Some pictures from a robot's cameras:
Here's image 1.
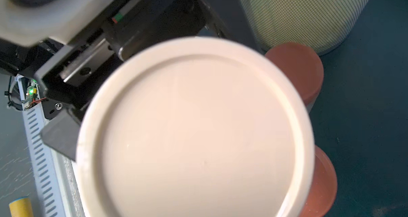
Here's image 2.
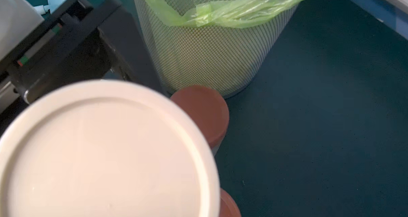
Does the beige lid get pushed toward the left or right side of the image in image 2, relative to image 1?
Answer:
left
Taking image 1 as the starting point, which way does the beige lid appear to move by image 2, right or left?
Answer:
left
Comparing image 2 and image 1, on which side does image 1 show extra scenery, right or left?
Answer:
left
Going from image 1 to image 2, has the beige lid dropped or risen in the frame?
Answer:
dropped
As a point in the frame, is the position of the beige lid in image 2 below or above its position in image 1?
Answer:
below
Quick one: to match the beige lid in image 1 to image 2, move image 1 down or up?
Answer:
down
